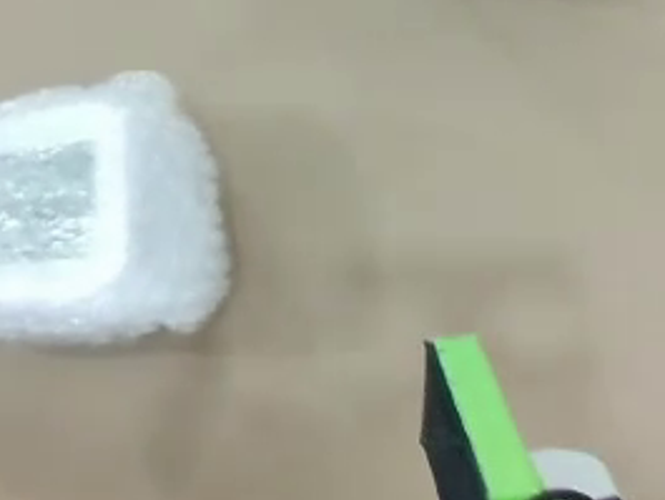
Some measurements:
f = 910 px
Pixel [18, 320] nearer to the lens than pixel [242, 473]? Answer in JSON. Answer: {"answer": true}
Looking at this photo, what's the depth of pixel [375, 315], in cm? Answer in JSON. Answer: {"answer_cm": 35}
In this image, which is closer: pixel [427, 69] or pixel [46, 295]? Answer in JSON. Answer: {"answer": "pixel [46, 295]"}
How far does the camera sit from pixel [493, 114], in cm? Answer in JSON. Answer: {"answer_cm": 34}
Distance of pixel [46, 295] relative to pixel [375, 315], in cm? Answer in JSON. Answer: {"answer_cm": 12}
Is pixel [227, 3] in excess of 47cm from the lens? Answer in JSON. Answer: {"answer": false}
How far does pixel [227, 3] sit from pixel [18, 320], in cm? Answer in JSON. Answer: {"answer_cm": 15}
